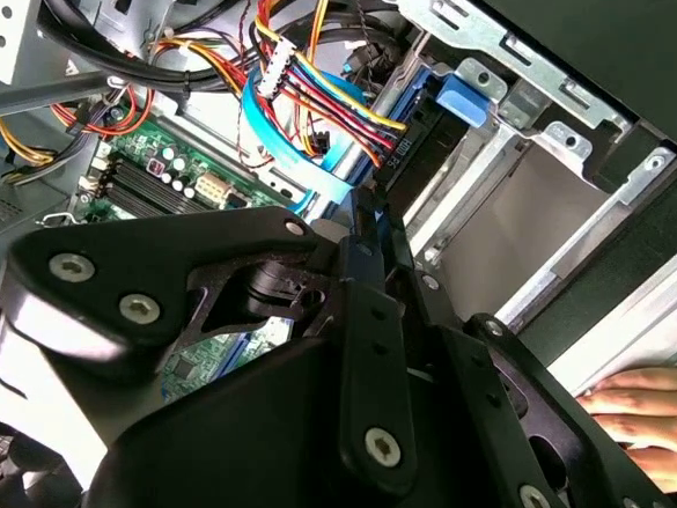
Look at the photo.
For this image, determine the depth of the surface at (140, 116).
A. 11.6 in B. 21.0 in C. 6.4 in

A

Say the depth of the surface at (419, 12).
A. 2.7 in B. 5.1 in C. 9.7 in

B

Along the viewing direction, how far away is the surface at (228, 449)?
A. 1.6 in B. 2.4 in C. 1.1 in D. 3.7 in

B

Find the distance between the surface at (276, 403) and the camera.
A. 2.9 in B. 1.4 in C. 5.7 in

A

